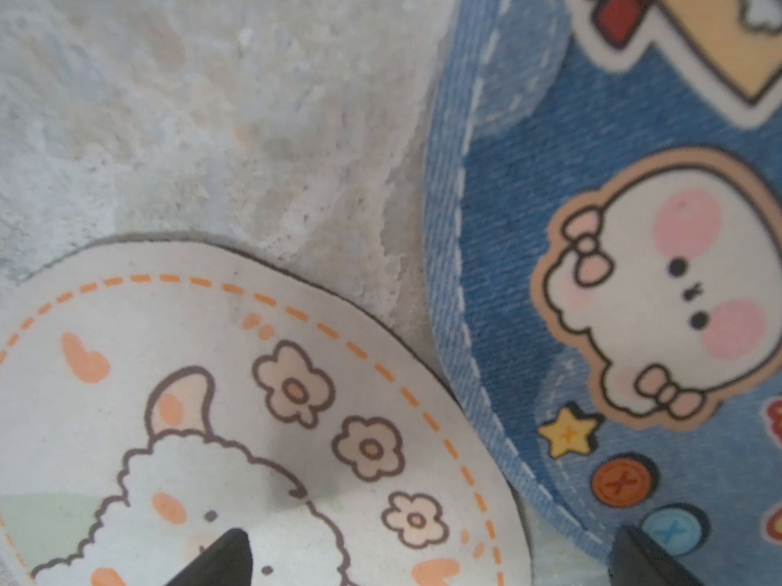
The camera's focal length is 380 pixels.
Query: gap between jaw tips and the blue denim-print coaster near column 726, row 262?
(A) 29 mm (B) 17 mm (C) 84 mm (D) 49 mm
Result: C
Query: On which side, left or right, of the fingers is the sheep coaster near column 196, row 408?
(A) right (B) left
Result: B
Query: How far must the jaws travel forward to reach the level of the sheep coaster near column 196, row 408?
Result: 15 mm
